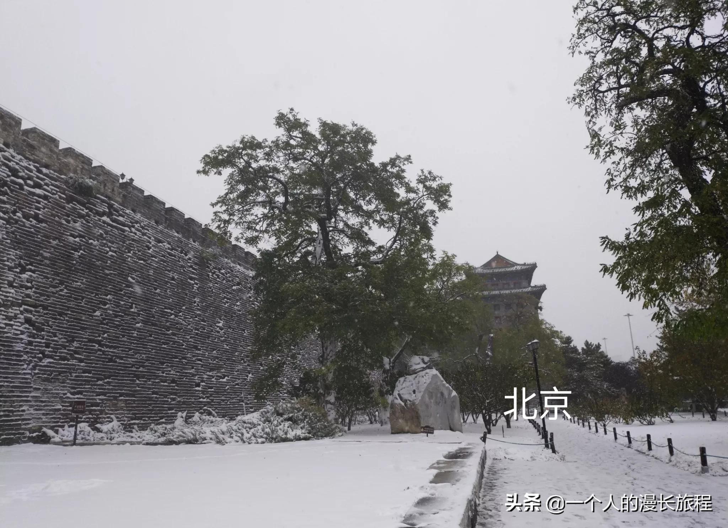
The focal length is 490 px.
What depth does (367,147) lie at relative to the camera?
1502 centimetres

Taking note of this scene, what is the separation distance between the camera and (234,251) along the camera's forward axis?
19297mm

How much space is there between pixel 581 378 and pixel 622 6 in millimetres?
32627

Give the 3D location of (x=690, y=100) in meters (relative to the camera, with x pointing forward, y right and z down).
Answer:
(7.92, 5.33, -2.66)

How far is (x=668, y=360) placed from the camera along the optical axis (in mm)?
18969

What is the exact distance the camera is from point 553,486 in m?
6.66

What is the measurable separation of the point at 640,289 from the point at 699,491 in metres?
2.89

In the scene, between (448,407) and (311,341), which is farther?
(311,341)

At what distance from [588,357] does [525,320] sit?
5515 mm

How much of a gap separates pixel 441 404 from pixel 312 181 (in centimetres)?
755

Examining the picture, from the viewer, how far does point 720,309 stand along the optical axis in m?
7.12

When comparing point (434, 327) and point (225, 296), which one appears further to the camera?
point (225, 296)

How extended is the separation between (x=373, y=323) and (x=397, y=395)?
7.67ft

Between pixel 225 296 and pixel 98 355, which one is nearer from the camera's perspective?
pixel 98 355

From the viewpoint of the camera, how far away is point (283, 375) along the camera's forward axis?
21484mm

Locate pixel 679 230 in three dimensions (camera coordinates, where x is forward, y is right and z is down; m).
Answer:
(7.12, 4.62, -0.49)

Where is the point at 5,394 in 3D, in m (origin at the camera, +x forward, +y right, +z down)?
(9.12, -6.75, 2.46)

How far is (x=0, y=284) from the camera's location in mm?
9375

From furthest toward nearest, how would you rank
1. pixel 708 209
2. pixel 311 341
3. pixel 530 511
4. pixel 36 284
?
pixel 311 341, pixel 36 284, pixel 708 209, pixel 530 511

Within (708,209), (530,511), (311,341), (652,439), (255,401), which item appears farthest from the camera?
(311,341)

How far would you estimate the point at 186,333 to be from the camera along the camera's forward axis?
15.1m

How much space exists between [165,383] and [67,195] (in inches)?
220

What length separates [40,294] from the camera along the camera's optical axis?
401 inches
